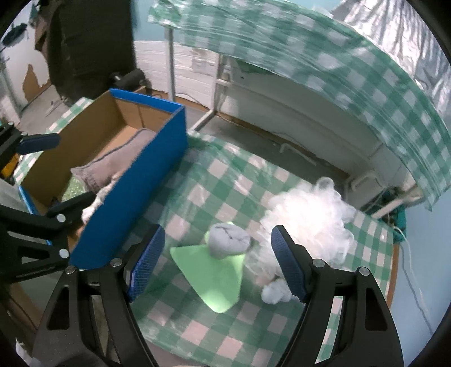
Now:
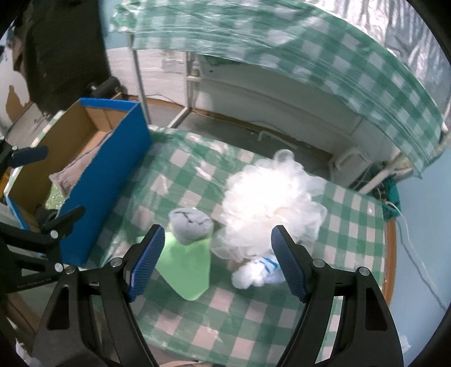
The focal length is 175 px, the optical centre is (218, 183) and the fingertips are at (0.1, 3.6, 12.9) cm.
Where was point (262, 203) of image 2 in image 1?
[305, 227]
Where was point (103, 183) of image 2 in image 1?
[138, 187]
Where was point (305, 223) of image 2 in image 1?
[336, 248]
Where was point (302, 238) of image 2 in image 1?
[331, 261]
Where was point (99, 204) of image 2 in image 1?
[130, 208]
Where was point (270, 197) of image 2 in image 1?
[313, 222]
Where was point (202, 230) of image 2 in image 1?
[241, 246]
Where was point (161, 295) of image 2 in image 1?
[190, 307]
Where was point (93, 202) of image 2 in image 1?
[125, 205]
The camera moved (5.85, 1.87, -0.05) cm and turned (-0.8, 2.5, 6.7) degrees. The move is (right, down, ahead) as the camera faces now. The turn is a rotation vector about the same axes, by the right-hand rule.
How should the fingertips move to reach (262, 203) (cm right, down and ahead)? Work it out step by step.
Match in image 1: (305, 227)
Lens distortion: too large to triangulate
Depth by eye ≈ 21.2 cm
Right of the camera = (x - centre x) · depth / focal length = (262 - 218) · 21.2 / 175 = 5.3 cm
Down from the camera = (y - centre y) · depth / focal length = (203 - 183) · 21.2 / 175 = 2.4 cm
From the fingertips = (right, down, depth) - fingertips = (5.3, 2.4, 21.2) - (0.1, 3.6, 12.9) = (5.2, -1.2, 8.3) cm
If I closed now, would that point be between the fingertips? no
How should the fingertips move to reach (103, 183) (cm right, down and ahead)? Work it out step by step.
Match in image 1: (138, 187)
Lens distortion: too large to triangulate
Depth by eye ≈ 24.4 cm
Right of the camera ≈ -19.2 cm
Down from the camera ≈ 0.0 cm
From the fingertips = (right, down, depth) - fingertips = (-19.2, 0.0, 24.4) - (0.1, 3.6, 12.9) = (-19.3, -3.6, 11.5) cm
If I closed now, would that point be between the fingertips? no
